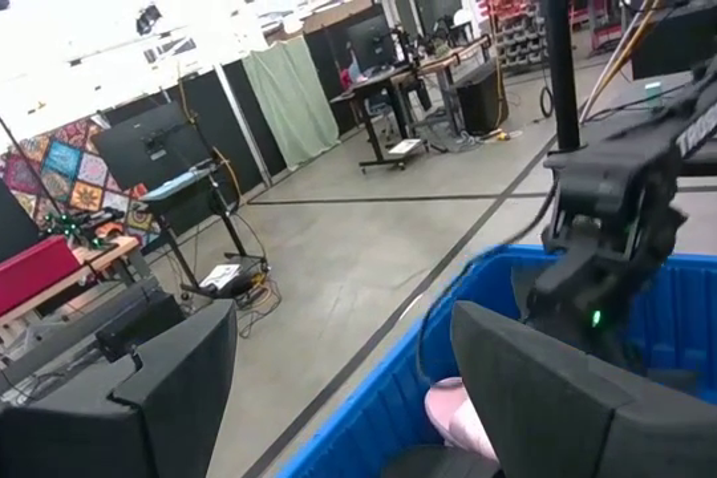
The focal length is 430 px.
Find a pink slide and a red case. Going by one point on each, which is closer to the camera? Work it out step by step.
Pink slide: at (452, 412), depth ≈ 54.8 cm
Red case: at (17, 279), depth ≈ 235.4 cm
Comparison: 54.8 < 235.4
Closer: pink slide
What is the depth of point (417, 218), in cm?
326.8
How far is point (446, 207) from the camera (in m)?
3.231
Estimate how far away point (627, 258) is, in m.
0.347
